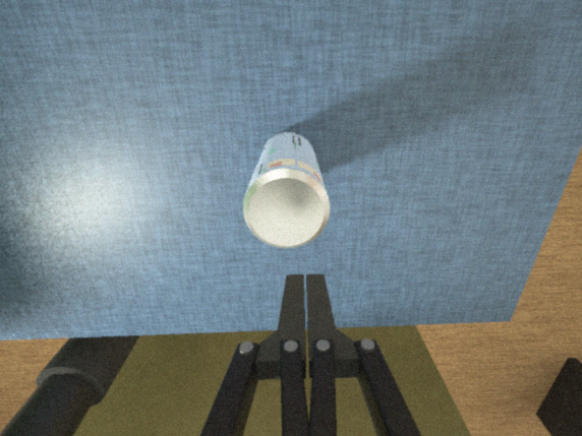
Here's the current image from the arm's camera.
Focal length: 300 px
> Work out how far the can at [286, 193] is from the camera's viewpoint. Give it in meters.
0.172 m
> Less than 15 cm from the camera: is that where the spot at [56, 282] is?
No
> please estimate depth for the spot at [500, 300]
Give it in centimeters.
37.8 cm
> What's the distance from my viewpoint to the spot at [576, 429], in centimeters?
167.4 cm
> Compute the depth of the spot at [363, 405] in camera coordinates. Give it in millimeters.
570 mm
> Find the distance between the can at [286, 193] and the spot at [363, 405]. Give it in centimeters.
57.3 cm
